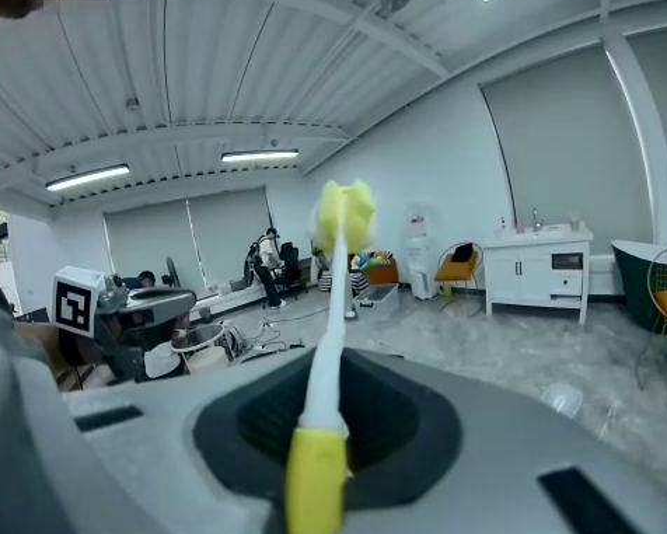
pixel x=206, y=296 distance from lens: 396 centimetres
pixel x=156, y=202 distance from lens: 326 centimetres
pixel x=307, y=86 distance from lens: 187 centimetres
